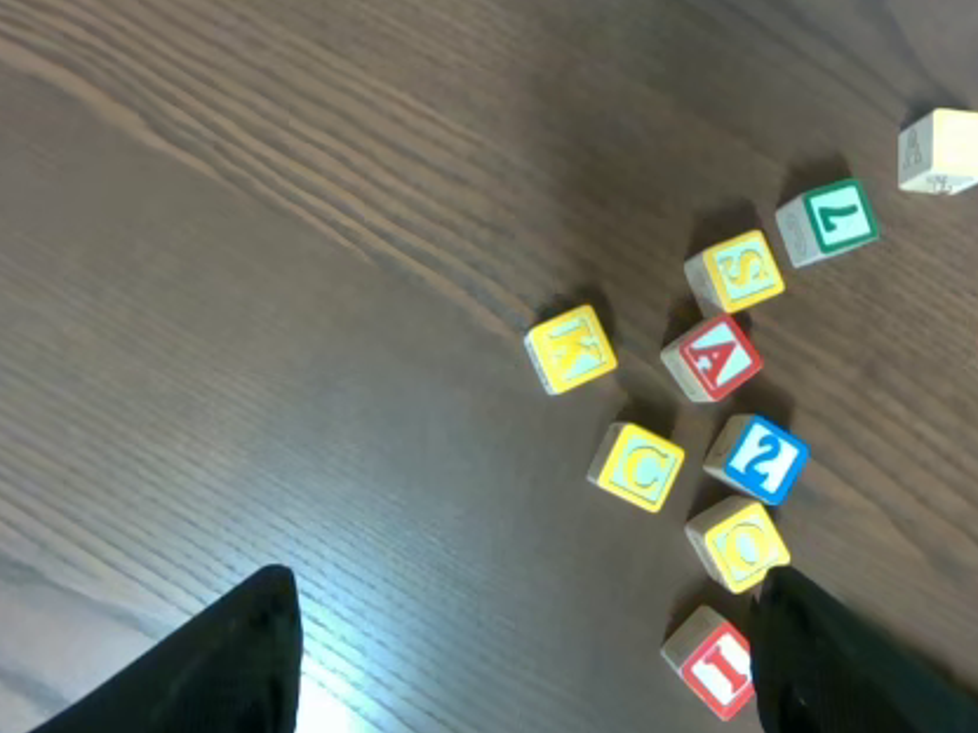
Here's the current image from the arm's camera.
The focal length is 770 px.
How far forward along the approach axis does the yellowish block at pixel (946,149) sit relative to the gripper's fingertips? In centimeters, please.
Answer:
Roughly 28.5 cm ahead of the tips.
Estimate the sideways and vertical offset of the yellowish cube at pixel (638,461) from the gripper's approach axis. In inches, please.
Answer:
The alignment correction needed for the yellowish cube at pixel (638,461) in the gripper's frame is 2.0 in to the right and 4.6 in down.
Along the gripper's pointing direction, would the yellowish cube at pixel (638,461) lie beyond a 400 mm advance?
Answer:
No.
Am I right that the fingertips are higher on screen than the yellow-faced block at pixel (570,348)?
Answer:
No.
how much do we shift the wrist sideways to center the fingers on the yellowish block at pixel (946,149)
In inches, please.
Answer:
Best guess: 7.8 in to the right.
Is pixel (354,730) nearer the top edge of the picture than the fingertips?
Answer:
No.
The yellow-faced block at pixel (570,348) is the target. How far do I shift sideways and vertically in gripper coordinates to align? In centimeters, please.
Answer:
Go 2.2 cm to the right and 7.5 cm down.
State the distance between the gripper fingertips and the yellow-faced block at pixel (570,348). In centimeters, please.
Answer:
23.7 cm from the fingertips.
